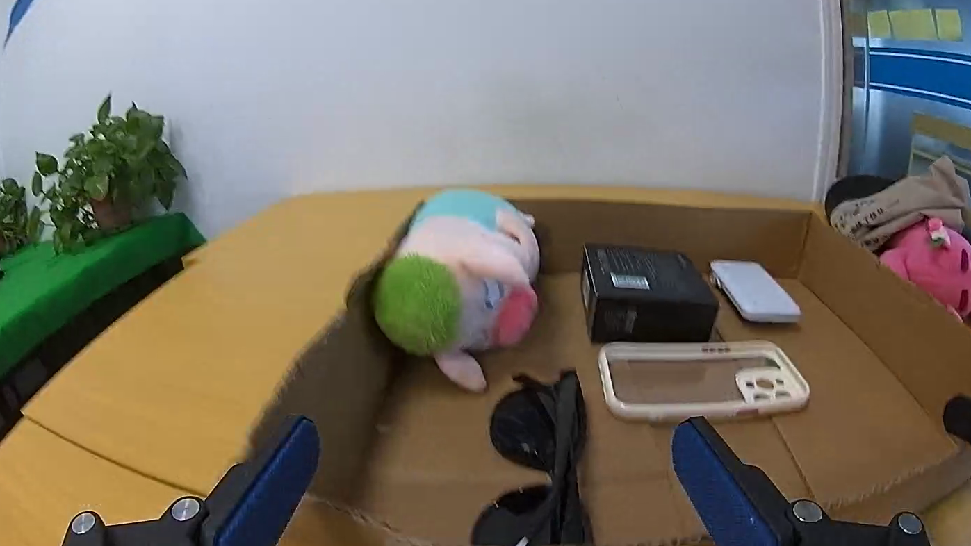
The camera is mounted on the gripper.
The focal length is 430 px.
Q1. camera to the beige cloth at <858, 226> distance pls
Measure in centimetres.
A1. About 49.2 centimetres

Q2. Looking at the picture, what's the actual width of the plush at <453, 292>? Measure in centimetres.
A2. About 10.3 centimetres

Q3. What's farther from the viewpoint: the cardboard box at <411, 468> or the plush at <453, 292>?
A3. The plush

